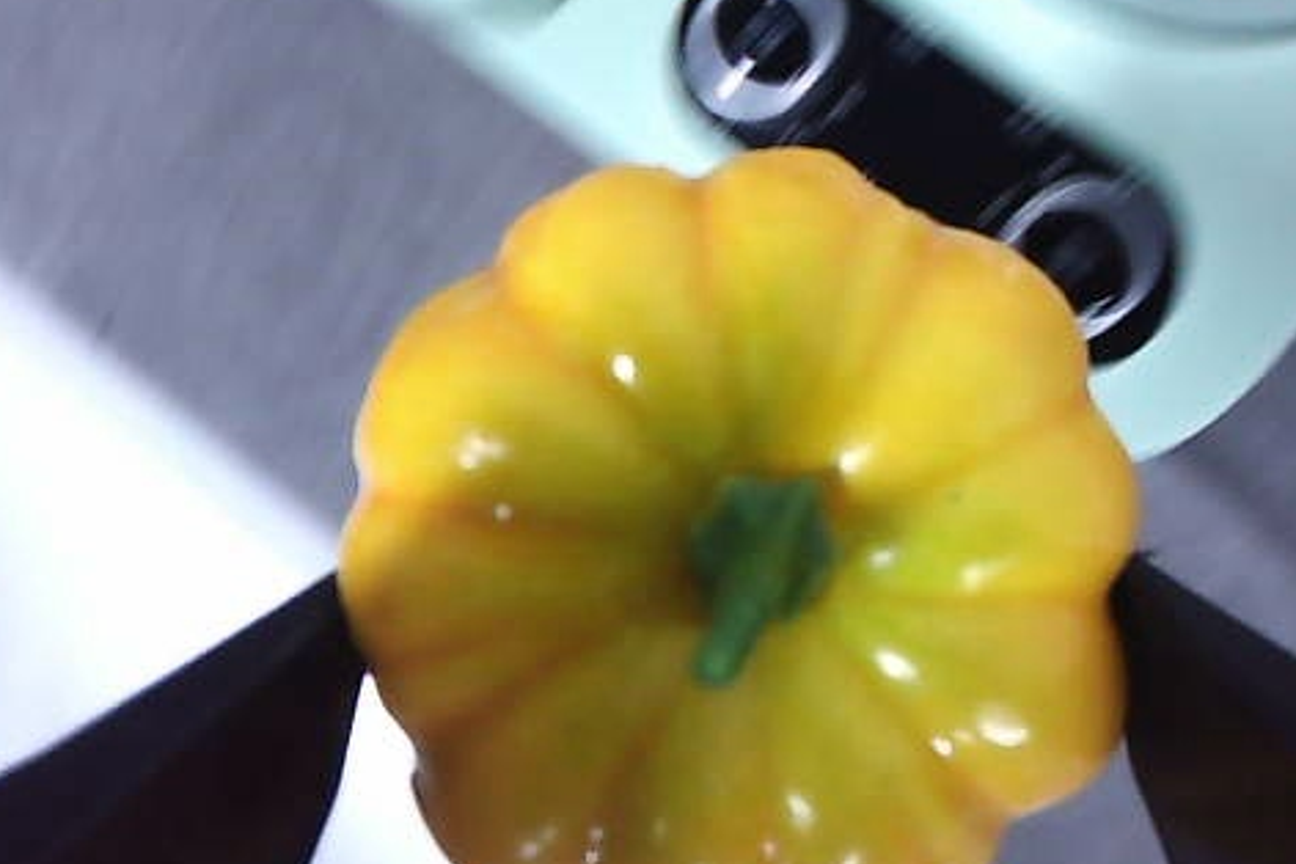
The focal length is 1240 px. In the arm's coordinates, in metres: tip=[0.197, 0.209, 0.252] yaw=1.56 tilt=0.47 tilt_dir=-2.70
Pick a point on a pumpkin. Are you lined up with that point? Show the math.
Pumpkin: at (738, 546)
Spot straight below the gripper: (744, 604)
Gap right in the picture ~ 0.004 m
Gap up in the picture ~ 0.009 m
Picture right, in the arm's axes = (cos(yaw), sin(yaw)) = (cos(1.56), sin(1.56)) = (0.011, 1.000)
Picture up, in the arm's axes = (-sin(yaw), cos(yaw)) = (-1.000, 0.011)
Move = gap right * picture right + gap up * picture up = 0.004 * (0.011, 1.000) + 0.009 * (-1.000, 0.011) = (-0.009, 0.004) m
New position = tip + move = (0.197, 0.209) + (-0.009, 0.004) = (0.188, 0.213) m
Distance to move = sqrt((-0.009)**2 + 0.004**2) = 0.010 m
Lined up (within 0.02 m)? 0.010 < 0.02, so yes
